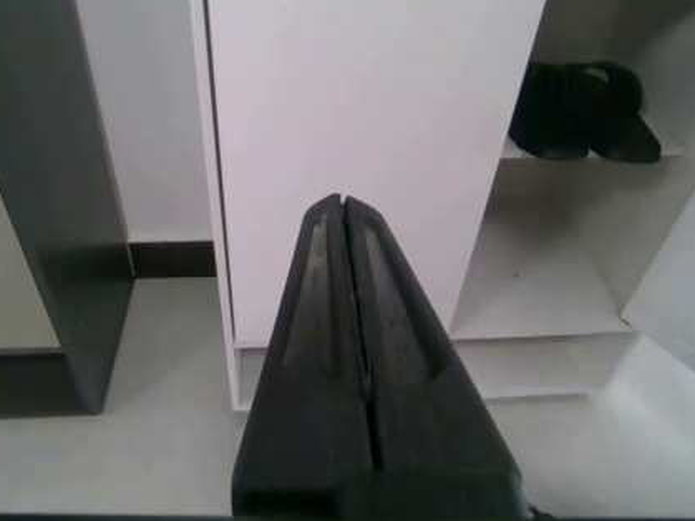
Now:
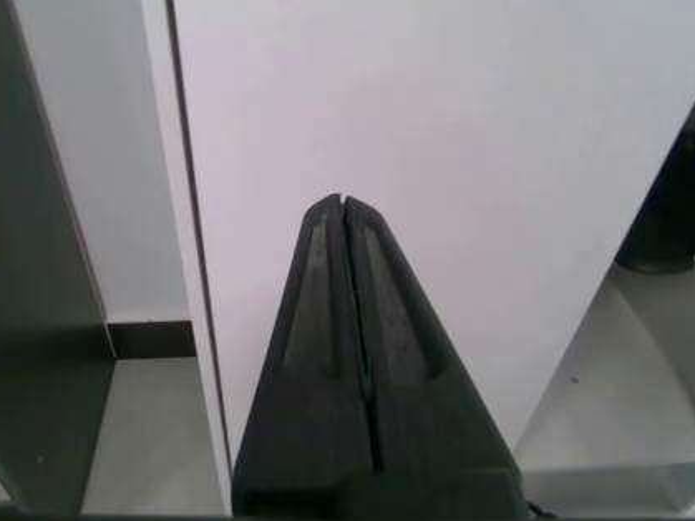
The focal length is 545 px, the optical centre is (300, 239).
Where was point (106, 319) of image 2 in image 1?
[128, 239]
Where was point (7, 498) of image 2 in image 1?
[58, 349]
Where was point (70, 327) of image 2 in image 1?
[102, 234]
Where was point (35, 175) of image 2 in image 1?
[79, 100]
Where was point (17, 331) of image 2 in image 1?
[67, 217]
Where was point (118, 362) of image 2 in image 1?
[137, 281]
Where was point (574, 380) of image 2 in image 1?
[516, 276]
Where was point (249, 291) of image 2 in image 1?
[250, 155]
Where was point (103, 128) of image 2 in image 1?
[132, 66]
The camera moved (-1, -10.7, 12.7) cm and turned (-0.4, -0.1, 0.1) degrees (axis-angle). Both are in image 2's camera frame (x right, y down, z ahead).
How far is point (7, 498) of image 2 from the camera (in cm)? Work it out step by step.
Match in image 1: (58, 349)
Lens distortion: small
Without the rotation = (58, 349) rotated by (0.4, 0.1, -0.1) degrees = (60, 345)
Shift in y = 345 - 498 = -153 px
Pixels from centre = 345 - 239 = 106 px
Depth = (focal length * move down - pixels from centre * move ahead) / shift = (545 * (-10.7) - 106 * 12.7) / (-153) = (-5831.5 - 1346.2) / (-153) = -7177.7 / (-153) = 46.9 cm
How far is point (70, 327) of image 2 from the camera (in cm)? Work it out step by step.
Match in image 1: (102, 234)
Lens distortion: small
Without the rotation = (102, 234) rotated by (0.4, 0.1, -0.1) degrees = (103, 231)
Shift in y = 231 - 327 = -96 px
Pixels from centre = 231 - 239 = -8 px
Depth = (focal length * move down - pixels from centre * move ahead) / shift = (545 * (-10.7) - (-8) * 12.7) / (-96) = (-5831.5 - (-101.6)) / (-96) = -5729.9 / (-96) = 59.7 cm
